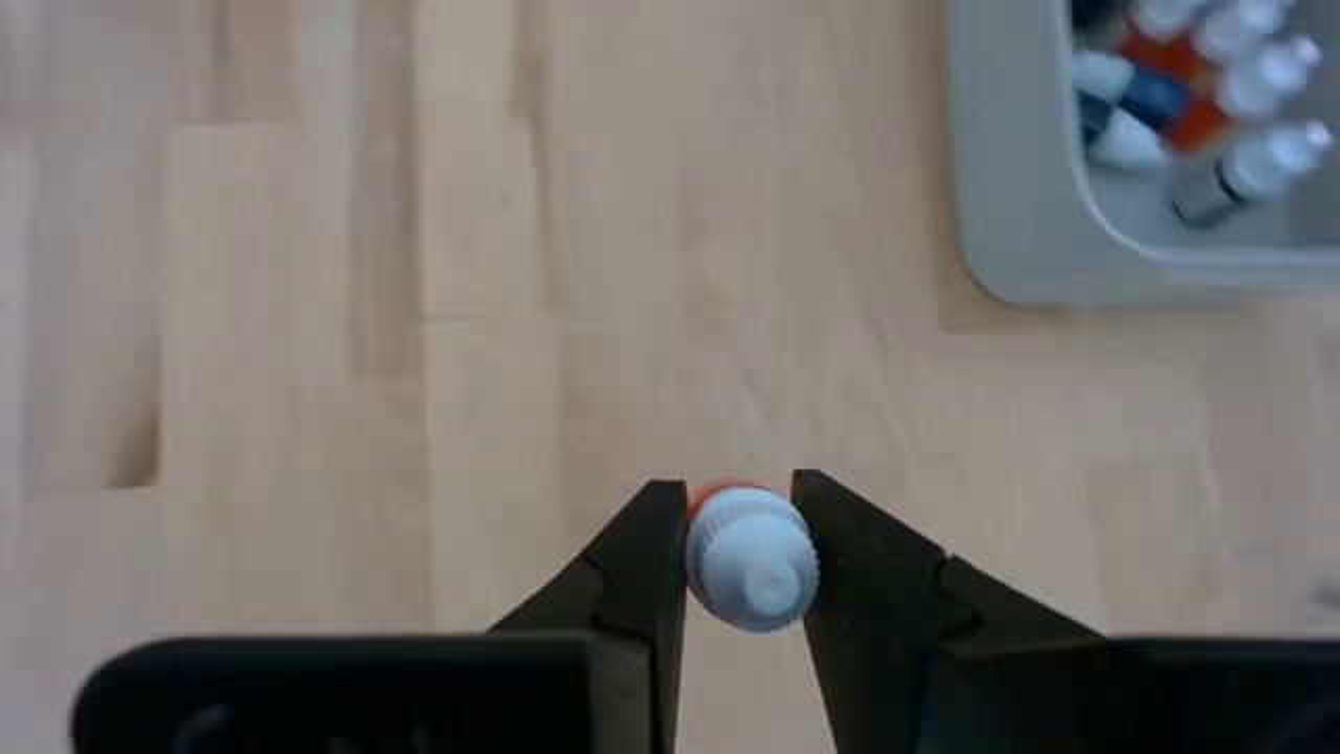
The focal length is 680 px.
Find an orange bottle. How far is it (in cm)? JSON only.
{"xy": [746, 566], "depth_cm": 8.5}
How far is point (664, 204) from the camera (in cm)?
25.0
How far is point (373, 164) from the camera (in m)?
0.249
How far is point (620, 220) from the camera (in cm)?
24.9
